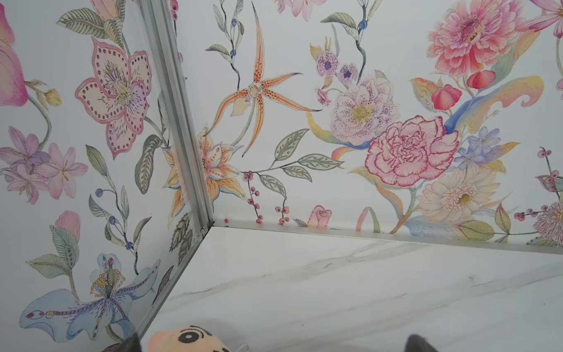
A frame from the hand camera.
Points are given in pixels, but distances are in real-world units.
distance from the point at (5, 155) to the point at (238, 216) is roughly 0.440m
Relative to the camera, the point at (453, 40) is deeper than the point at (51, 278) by 0.123m.
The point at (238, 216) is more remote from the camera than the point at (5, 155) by 0.384m.
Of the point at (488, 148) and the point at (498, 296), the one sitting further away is the point at (488, 148).
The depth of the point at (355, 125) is 0.533m.
